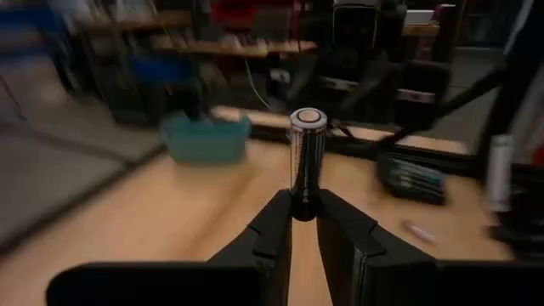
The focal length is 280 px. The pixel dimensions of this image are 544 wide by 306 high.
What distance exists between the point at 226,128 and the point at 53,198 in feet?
5.993

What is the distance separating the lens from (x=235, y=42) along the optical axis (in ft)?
8.813

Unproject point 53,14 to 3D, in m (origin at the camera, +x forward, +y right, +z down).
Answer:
(3.234, -2.622, -1.670)

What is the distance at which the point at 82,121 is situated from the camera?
305.8 centimetres

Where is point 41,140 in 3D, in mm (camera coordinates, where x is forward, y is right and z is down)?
(2640, -2257, -143)

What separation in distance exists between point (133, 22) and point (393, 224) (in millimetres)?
3510

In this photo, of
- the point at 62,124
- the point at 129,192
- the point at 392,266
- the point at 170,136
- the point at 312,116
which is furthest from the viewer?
the point at 62,124

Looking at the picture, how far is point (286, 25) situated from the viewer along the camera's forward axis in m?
2.996

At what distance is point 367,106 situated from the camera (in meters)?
0.240

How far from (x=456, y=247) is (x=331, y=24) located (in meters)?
0.400

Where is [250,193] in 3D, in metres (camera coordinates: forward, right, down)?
(0.566, -0.048, 0.078)

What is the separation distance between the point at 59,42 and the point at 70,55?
0.172 m

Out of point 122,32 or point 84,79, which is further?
point 84,79

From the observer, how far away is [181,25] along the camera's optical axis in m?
3.372

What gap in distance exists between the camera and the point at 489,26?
3.616 metres

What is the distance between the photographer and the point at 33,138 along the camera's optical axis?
265.8cm

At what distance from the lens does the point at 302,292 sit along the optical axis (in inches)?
14.66

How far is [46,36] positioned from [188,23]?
1758 mm

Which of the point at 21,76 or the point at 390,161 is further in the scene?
the point at 21,76

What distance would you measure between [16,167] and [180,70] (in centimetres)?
177.3

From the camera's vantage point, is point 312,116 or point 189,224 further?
point 189,224

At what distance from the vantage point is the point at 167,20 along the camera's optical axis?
3.264 m

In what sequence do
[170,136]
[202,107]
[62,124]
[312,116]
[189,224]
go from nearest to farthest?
[312,116] → [189,224] → [170,136] → [202,107] → [62,124]
